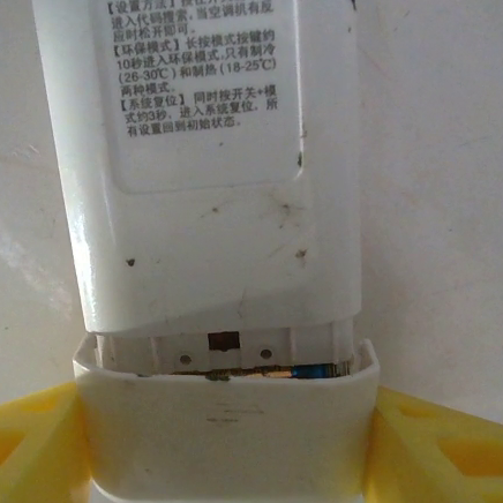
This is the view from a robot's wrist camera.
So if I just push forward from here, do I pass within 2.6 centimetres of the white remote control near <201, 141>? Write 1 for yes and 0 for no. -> 0
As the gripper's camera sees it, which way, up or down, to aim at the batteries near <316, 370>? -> up
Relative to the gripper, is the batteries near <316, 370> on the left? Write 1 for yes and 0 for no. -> 0
